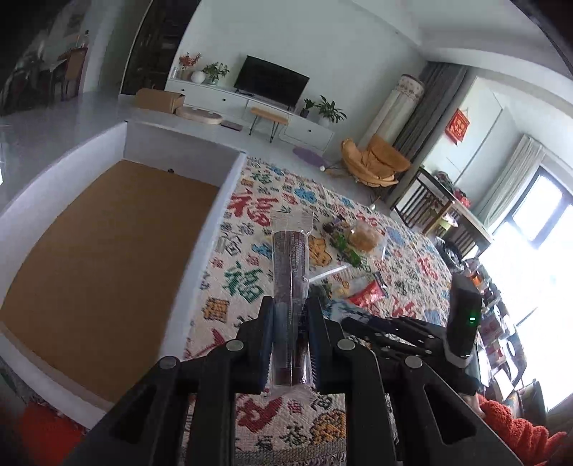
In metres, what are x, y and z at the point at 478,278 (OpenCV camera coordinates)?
(1.159, 0.194, 0.979)

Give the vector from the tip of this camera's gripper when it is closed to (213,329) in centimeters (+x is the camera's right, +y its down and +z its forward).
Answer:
(-9.7, 7.2, 12.8)

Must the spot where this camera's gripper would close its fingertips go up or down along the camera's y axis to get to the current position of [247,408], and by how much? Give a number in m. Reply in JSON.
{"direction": "down", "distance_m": 0.153}

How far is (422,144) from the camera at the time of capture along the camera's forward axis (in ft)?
7.080

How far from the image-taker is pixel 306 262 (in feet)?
0.437

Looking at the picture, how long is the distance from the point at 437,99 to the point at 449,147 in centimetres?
64.5

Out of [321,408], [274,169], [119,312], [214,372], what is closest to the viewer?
[214,372]

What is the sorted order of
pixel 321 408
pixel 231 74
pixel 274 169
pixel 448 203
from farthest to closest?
pixel 231 74 > pixel 448 203 > pixel 274 169 > pixel 321 408

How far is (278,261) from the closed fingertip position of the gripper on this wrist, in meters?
0.027

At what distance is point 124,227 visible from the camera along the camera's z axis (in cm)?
28.4

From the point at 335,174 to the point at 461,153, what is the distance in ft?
5.887

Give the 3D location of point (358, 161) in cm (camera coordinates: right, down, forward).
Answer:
(73.4, -91.2, 216.0)

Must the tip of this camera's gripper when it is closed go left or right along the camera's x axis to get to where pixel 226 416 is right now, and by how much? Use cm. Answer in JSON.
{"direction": "left", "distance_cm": 1.7}

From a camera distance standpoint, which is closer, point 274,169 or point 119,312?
point 119,312

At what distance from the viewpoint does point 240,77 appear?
85.59 inches

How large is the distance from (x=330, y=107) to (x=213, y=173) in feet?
8.916

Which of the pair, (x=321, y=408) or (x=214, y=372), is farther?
(x=321, y=408)

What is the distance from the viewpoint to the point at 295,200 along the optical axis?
0.585 metres

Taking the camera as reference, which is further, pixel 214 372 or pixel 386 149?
pixel 386 149

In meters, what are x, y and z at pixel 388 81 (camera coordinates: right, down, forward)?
(1.359, -2.269, 2.184)

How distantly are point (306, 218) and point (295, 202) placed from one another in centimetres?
44.0

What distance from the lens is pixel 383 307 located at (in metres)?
0.430

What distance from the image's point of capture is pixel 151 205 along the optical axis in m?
0.341

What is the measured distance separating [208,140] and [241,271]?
27.0cm

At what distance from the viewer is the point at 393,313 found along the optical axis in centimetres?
43.3

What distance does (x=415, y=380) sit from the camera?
5.5 centimetres

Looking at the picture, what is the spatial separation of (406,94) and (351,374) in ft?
10.375
